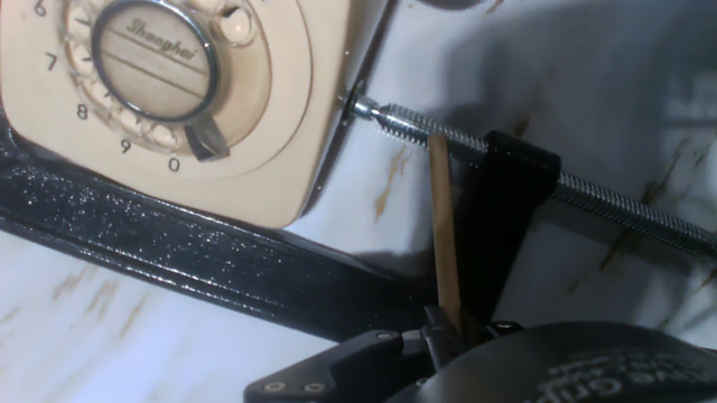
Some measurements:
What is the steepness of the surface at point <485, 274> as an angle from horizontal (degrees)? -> 4
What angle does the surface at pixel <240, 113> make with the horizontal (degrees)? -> 30
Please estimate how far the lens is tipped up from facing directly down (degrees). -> 7
